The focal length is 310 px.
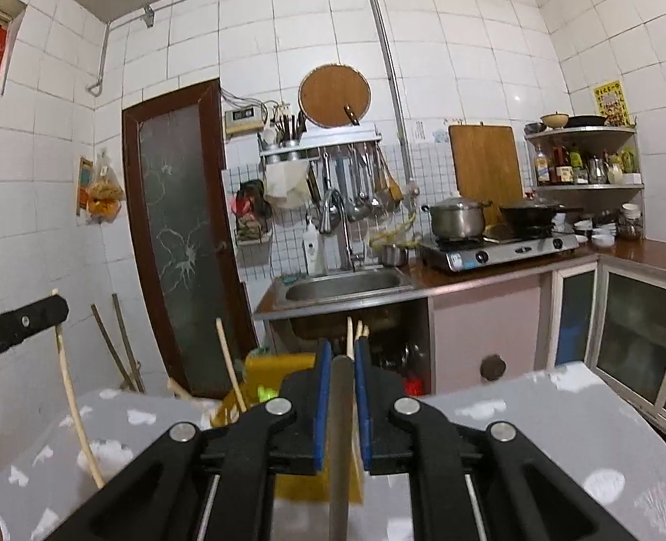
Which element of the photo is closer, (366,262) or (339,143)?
(339,143)

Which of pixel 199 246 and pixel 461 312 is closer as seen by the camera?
pixel 461 312

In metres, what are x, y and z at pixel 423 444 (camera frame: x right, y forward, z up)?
(0.021, 0.062, -0.040)

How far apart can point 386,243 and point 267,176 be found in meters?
0.653

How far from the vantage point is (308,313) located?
3.374 ft

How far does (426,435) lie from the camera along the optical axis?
0.214 feet

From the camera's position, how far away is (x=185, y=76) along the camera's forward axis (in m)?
1.373

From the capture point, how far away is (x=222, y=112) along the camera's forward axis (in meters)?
1.430

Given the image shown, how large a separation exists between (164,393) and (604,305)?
2536mm

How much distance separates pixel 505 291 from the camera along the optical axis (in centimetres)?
112.2

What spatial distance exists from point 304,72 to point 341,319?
4.133 feet

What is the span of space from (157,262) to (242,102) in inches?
39.28

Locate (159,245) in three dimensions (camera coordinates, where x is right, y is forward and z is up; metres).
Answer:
(-0.976, 1.572, 0.136)

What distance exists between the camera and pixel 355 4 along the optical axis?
52.28 inches

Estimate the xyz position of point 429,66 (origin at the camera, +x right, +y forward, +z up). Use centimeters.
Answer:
(53.5, 142.1, 113.3)

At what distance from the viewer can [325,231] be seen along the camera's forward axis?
1501 mm

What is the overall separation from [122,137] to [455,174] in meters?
1.921

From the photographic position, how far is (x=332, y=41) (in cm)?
137.7

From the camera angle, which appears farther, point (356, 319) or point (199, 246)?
point (199, 246)

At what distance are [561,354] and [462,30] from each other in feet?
6.233

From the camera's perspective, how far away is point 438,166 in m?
1.524
